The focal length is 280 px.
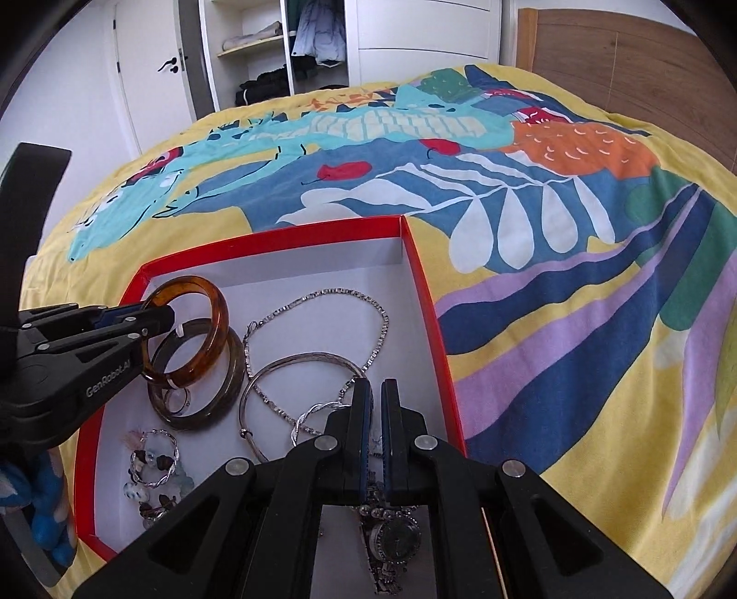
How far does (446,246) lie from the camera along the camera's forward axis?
0.196 m

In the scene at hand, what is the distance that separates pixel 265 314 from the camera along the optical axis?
170 millimetres

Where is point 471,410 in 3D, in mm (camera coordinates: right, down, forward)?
(46, 46, 125)

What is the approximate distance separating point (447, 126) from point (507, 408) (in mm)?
471

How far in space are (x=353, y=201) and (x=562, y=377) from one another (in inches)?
8.00

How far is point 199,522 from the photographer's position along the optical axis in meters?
0.046

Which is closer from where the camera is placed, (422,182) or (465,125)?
(422,182)

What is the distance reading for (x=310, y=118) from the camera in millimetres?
490

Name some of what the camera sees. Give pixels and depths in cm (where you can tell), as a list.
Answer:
- wardrobe [276, 55]
- silver chain [335, 290]
- red box [276, 234]: 16.6 cm
- small watch [393, 539]: 8.6 cm
- dark bangle [230, 391]
- silver bangle [299, 359]

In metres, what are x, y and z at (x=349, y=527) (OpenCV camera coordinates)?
(-0.011, 0.091, 0.097)

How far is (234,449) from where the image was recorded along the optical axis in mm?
120

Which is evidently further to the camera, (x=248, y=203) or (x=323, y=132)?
(x=323, y=132)

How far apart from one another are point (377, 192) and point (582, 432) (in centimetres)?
23.1

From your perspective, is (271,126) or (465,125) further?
(271,126)

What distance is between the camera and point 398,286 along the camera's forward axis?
0.568ft

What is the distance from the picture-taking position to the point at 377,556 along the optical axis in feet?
0.267

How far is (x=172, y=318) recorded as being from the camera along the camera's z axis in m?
0.158

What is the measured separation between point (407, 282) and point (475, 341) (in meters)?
0.051
